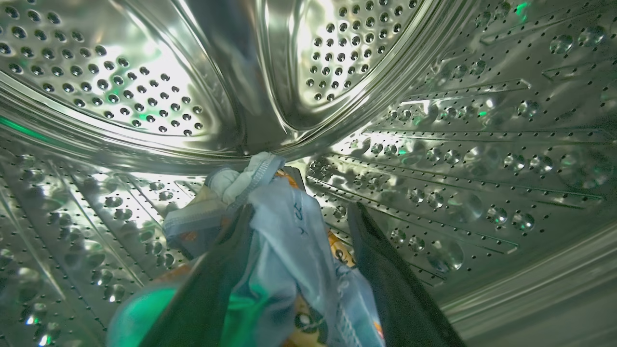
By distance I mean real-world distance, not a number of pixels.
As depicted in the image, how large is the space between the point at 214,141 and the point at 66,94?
0.145 metres

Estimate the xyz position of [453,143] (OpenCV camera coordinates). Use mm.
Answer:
(132, -21, 214)

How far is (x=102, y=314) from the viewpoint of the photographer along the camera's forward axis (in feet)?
0.530

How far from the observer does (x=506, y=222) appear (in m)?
0.166

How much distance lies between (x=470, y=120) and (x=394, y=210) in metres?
0.105

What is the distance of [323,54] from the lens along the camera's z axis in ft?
0.846

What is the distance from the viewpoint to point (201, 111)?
273 millimetres

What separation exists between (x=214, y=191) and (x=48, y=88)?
18.1 cm

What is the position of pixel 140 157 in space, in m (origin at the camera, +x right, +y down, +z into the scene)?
(-0.191, -0.011, 0.269)

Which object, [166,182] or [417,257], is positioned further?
[166,182]

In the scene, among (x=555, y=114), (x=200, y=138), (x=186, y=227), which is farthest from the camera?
(x=200, y=138)

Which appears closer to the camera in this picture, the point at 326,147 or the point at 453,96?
the point at 453,96

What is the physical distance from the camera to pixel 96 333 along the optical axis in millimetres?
152

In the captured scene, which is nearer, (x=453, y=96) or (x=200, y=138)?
(x=453, y=96)

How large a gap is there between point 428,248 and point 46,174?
34.6 centimetres

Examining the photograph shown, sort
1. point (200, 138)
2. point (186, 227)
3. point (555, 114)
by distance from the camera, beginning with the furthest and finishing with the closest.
1. point (200, 138)
2. point (186, 227)
3. point (555, 114)

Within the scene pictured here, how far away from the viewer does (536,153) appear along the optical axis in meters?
0.164

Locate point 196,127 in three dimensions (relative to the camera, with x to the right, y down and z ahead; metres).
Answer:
(-0.132, -0.047, 0.283)

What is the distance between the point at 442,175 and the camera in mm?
212

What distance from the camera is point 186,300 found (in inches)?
2.04

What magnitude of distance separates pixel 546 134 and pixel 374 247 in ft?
0.600

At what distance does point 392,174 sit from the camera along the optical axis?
0.245 metres

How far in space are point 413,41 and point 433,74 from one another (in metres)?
0.042
